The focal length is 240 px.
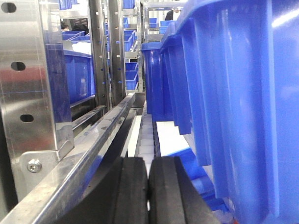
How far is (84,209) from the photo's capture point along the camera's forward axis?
75 mm

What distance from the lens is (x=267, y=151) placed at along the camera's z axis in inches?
6.49

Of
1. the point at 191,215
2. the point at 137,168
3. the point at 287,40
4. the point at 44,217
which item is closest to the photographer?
the point at 191,215

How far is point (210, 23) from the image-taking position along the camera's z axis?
165 millimetres

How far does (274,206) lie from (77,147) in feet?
0.680

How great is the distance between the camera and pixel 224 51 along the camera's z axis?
15.6 centimetres

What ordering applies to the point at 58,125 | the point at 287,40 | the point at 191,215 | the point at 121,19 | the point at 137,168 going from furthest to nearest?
the point at 121,19 > the point at 58,125 > the point at 287,40 > the point at 137,168 > the point at 191,215

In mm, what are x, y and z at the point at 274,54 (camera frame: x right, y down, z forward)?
(76, -35, 150)

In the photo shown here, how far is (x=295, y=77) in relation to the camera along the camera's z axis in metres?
0.157

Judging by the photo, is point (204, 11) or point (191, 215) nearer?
point (191, 215)

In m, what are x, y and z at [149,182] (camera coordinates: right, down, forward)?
(0.000, 0.027, 0.094)

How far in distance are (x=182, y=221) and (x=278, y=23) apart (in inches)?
5.08

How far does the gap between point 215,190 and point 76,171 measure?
0.130 metres

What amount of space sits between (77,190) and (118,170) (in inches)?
6.43

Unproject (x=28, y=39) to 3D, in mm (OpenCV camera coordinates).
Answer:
(-107, -64, 211)

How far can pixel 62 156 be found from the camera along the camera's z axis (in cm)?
25.9

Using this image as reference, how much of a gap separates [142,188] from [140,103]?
0.930 meters

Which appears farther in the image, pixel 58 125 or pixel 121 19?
pixel 121 19

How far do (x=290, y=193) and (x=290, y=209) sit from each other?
0.014m

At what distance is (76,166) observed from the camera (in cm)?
24.1

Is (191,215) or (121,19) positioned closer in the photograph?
(191,215)

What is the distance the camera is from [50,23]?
0.224 meters

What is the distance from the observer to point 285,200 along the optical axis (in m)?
0.179
